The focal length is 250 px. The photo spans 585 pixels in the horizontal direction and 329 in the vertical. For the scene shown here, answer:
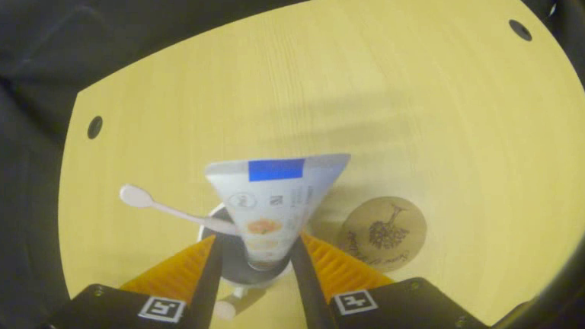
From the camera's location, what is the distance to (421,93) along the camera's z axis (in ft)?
0.890

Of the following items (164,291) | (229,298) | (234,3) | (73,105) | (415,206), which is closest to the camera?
(164,291)

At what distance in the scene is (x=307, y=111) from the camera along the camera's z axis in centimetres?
29.9

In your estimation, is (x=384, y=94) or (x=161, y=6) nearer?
(x=384, y=94)

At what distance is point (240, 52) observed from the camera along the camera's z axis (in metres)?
0.349

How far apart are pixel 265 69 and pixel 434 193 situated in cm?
29.2

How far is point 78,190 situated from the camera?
0.348 meters

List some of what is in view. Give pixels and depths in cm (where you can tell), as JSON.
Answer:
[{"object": "toothpaste", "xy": [271, 206]}, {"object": "coaster", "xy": [384, 234], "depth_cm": 24.1}, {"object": "cup", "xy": [240, 265]}, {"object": "desk", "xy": [369, 82], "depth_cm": 29.1}]

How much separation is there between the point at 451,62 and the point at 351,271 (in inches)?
13.30

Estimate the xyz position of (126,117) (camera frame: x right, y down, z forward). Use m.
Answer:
(-0.301, -0.091, 0.365)

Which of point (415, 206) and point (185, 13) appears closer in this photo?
point (415, 206)

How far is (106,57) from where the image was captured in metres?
0.411

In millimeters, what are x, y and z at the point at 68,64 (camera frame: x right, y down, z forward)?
(-550, -267, 363)

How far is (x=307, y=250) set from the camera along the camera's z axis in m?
0.134

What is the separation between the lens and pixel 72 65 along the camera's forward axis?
1.225 feet

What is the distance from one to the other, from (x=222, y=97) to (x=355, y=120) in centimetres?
19.0

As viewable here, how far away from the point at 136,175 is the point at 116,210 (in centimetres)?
8.1

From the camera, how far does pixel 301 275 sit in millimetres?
119
